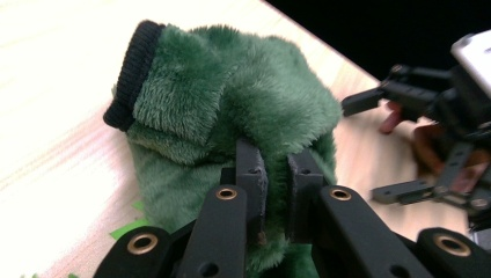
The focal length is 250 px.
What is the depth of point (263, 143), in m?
0.094
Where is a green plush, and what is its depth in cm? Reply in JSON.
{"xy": [217, 85], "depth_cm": 10.2}
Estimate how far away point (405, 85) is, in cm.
24.8
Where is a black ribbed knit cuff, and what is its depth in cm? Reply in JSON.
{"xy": [118, 118], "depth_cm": 10.7}
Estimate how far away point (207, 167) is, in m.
0.118
